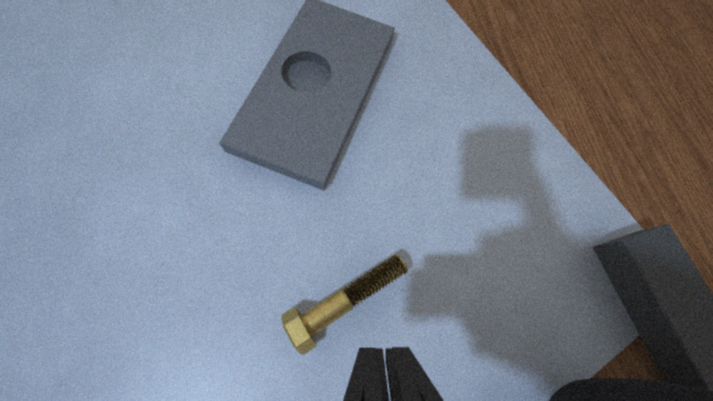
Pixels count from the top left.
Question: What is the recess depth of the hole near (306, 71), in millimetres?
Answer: 8 mm

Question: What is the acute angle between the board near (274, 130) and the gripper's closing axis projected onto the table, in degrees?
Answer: 68°

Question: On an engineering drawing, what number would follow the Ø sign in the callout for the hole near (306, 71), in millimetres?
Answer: 31 mm

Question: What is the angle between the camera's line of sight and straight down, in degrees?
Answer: 19°

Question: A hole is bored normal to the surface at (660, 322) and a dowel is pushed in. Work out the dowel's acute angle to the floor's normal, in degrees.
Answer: 90°

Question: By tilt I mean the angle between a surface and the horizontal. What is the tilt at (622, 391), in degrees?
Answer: 86°

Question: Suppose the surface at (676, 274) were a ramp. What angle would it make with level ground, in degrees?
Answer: 0°

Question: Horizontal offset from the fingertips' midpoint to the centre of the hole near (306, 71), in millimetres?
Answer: 155 mm

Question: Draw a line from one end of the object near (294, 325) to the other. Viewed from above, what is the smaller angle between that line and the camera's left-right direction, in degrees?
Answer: 32°

